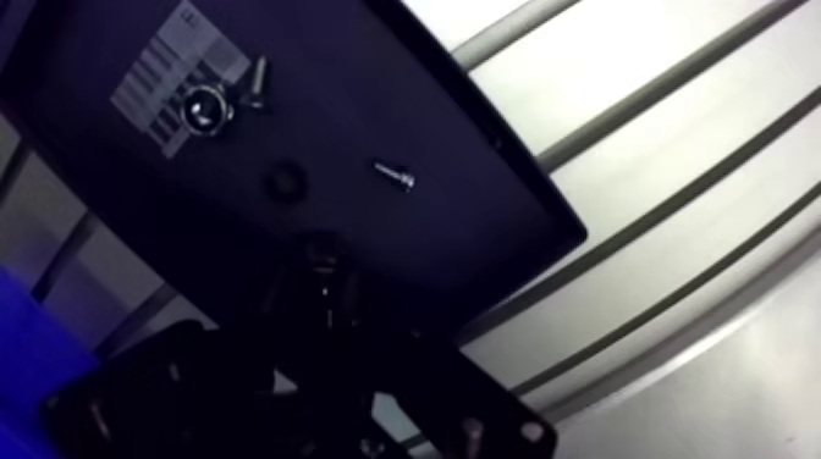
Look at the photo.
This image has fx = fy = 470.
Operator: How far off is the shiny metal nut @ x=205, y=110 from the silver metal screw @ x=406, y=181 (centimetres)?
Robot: 7.4 centimetres
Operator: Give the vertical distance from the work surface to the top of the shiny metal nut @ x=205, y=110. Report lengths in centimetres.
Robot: 1.8 centimetres
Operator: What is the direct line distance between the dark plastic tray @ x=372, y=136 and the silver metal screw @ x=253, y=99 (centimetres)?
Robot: 4.3 centimetres
